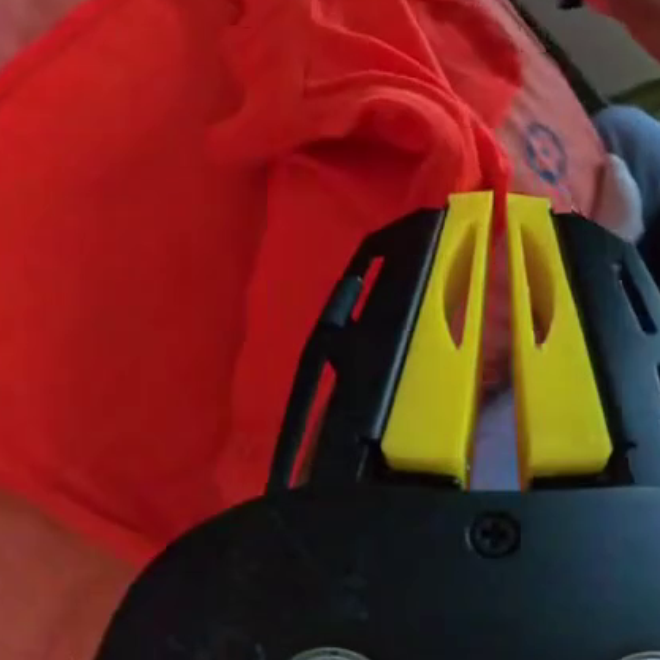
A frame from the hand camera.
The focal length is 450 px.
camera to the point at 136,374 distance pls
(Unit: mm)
224 millimeters

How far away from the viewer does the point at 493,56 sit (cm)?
33.2 centimeters

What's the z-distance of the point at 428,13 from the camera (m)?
0.313 meters

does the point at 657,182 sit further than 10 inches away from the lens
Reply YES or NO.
YES

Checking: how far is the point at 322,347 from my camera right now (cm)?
8.7 centimeters

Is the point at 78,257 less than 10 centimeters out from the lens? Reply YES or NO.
NO

